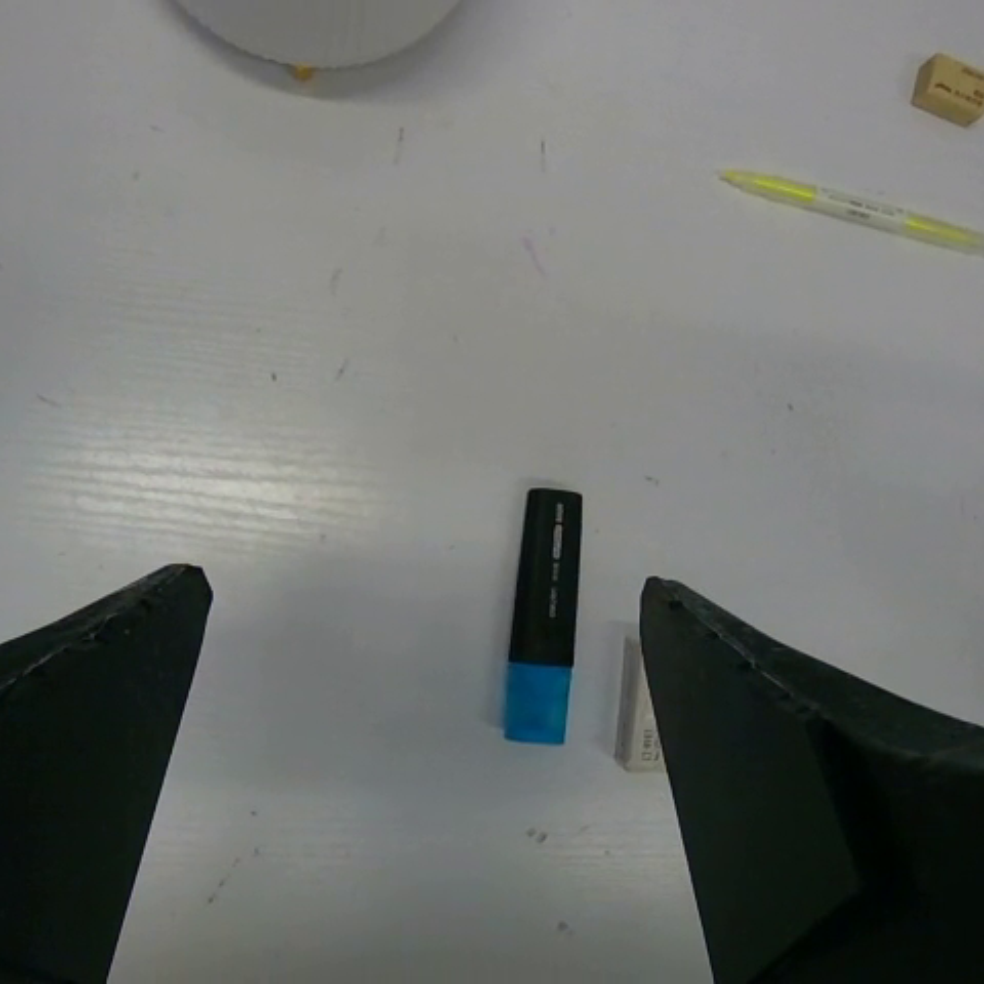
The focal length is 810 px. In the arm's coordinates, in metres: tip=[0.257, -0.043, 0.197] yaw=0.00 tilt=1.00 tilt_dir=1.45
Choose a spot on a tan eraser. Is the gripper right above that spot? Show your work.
Tan eraser: at (954, 91)
Where the gripper would land: (351, 586)
Gap right in the picture ≈ 0.283 m
Gap up in the picture ≈ 0.241 m
Picture right, in the arm's axes = (cos(yaw), sin(yaw)) = (cos(0.00), sin(0.00)) = (1.000, 0.000)
Picture up, in the arm's axes = (-sin(yaw), cos(yaw)) = (0.000, 1.000)
Move = gap right × picture right + gap up × picture up = 0.283 × (1.000, 0.000) + 0.241 × (0.000, 1.000) = (0.283, 0.241) m
Target = tip + move = (0.257, -0.043) + (0.283, 0.241) = (0.540, 0.198) m
Distance to move = √(0.283² + 0.241²) = 0.372 m
Lined up (within 0.02 m)? 0.372 ≥ 0.02, so no
